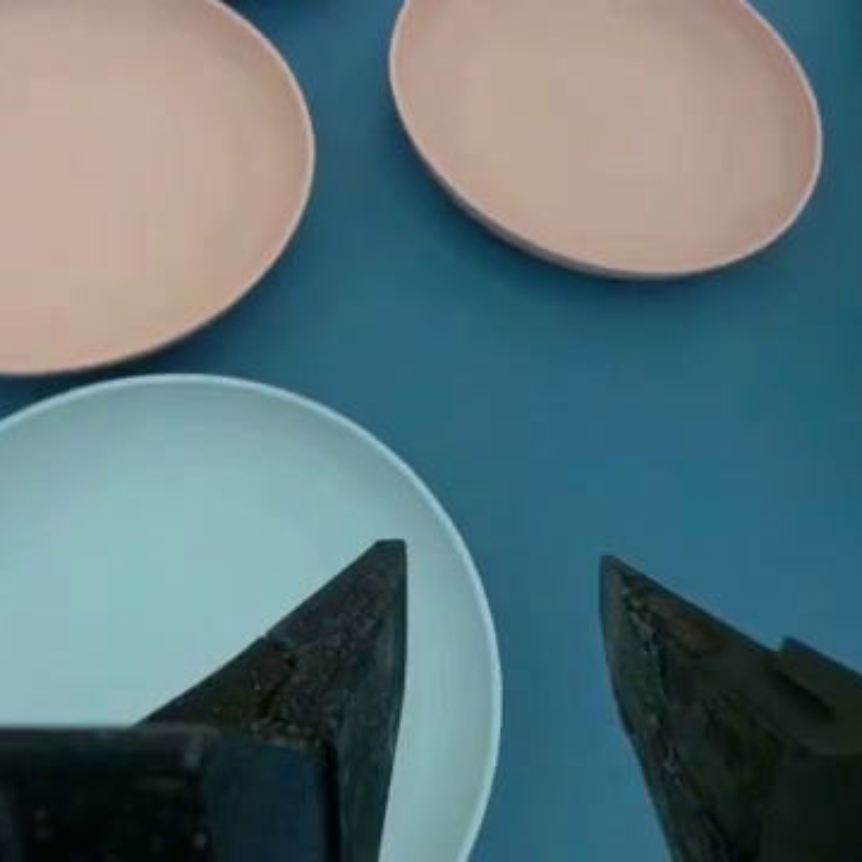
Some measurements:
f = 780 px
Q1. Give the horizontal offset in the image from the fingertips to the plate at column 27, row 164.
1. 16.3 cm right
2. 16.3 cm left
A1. 2. 16.3 cm left

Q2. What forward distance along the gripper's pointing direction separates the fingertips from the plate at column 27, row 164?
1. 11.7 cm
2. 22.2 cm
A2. 2. 22.2 cm

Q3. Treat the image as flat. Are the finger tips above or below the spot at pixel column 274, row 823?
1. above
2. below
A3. 1. above

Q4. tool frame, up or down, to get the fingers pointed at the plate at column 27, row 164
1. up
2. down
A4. 1. up

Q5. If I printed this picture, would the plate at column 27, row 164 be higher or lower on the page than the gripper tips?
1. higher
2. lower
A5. 1. higher

